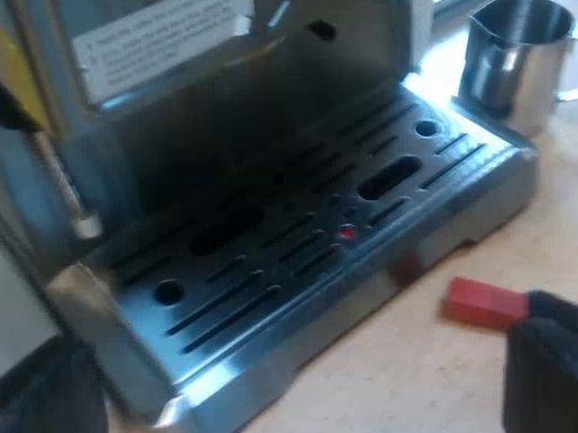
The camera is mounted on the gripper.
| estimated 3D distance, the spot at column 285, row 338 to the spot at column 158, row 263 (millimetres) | 94 |
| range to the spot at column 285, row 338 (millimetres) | 381 |
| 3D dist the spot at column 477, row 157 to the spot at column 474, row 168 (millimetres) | 12 |
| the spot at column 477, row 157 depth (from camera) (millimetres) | 472 |
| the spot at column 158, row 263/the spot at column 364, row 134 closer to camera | spot at column 158, row 263 |
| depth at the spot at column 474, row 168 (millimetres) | 464 |
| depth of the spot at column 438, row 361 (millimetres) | 427 |
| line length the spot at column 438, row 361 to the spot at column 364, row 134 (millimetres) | 168 |
